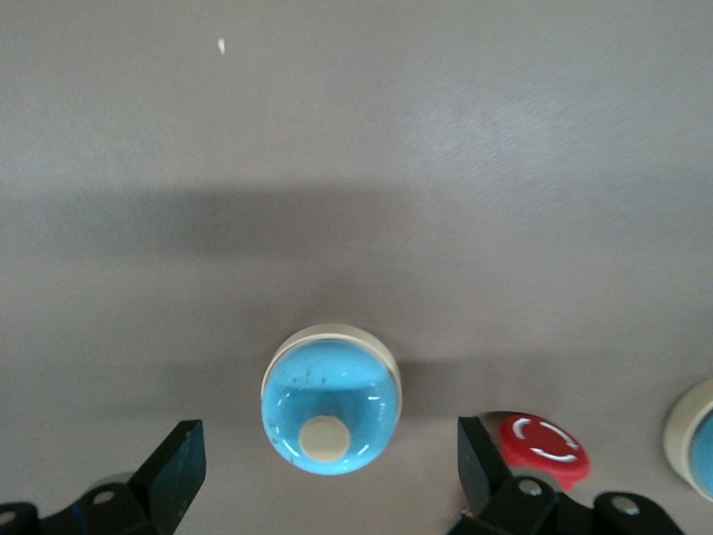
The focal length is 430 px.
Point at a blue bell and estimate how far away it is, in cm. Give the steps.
Position in the image: (330, 400)
Opposite edges: (331, 323), (331, 475)
Apparent size = 475 - 323 = 152 px
True size ≈ 6.3 cm
Depth = focal length * true size / apparent size = 430 * 6.3 / 152 = 17.8 cm
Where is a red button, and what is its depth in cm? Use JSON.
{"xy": [541, 447], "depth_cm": 18.3}
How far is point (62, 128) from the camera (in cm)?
18.6
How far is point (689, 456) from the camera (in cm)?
19.2
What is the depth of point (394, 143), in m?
0.183
